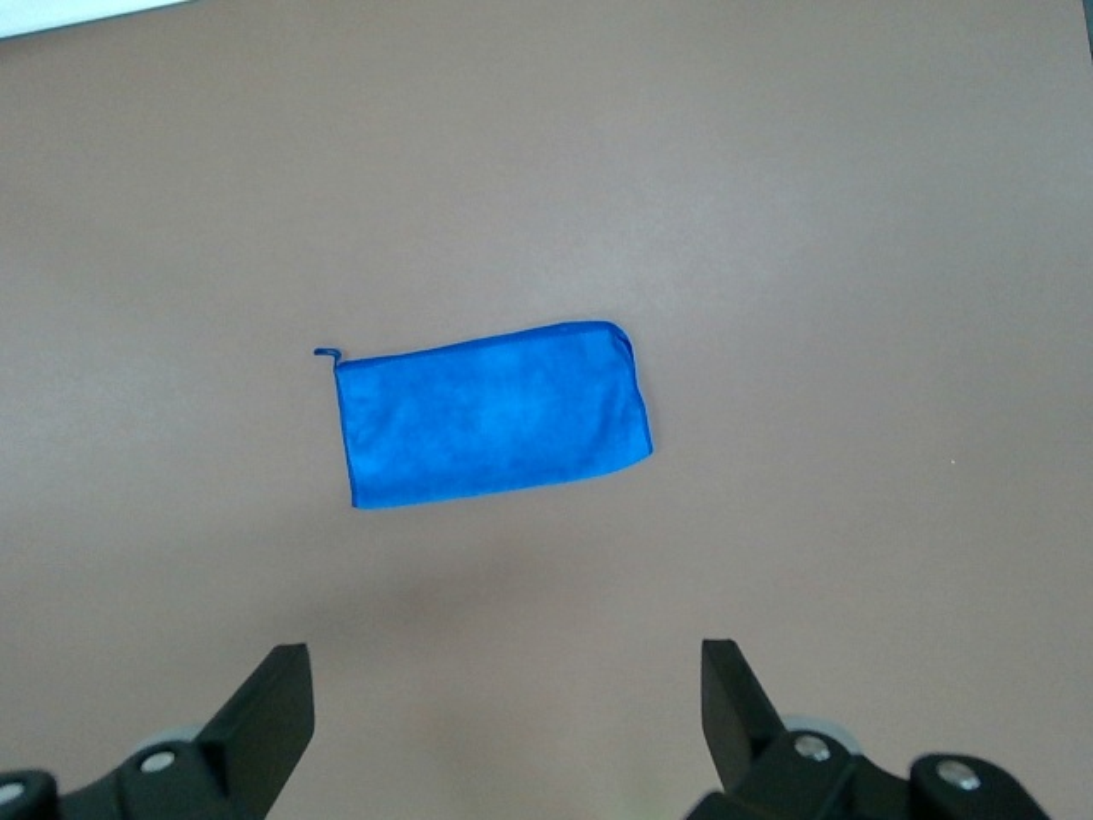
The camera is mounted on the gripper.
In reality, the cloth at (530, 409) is 0.15 m wide.
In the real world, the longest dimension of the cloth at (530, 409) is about 0.30 m.
